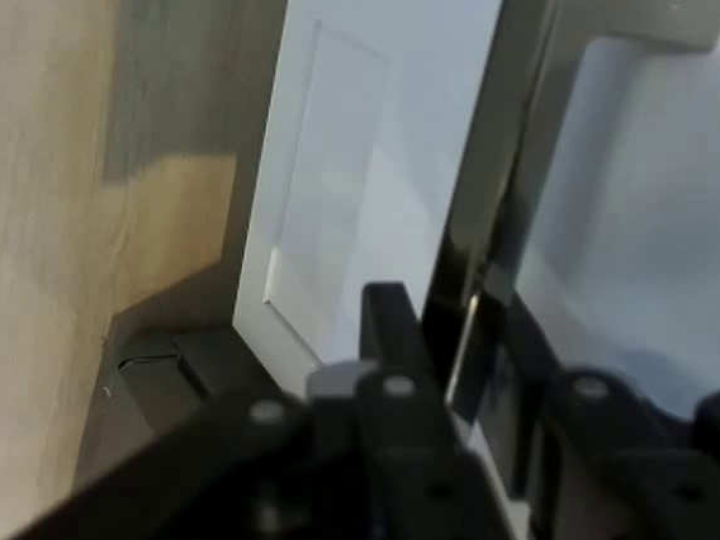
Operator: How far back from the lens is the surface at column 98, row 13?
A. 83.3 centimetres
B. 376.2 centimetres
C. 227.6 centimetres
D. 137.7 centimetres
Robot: A.
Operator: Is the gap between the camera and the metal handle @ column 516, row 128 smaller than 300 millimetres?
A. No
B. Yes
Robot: B.
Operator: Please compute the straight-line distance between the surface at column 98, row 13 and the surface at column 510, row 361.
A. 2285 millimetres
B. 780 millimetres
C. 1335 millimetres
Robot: B.
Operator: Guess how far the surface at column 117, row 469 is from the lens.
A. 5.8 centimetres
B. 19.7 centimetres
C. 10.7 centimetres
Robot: C.
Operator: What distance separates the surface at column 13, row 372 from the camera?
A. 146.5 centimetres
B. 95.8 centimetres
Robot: B.
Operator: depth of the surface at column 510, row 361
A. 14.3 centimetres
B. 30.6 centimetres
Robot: A.
